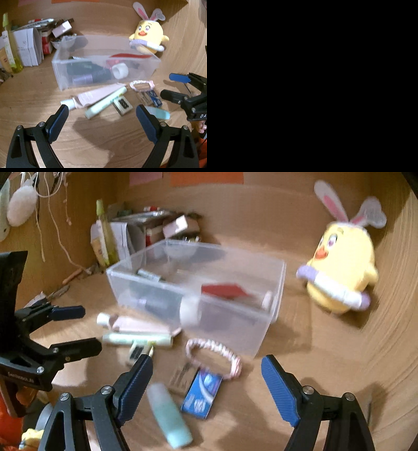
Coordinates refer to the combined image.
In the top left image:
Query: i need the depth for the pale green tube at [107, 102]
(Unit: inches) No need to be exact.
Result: I'd say 7 in.
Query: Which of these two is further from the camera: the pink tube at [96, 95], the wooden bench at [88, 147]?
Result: The pink tube, it's more distant.
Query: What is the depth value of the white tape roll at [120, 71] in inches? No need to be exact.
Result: 8 in, roughly.
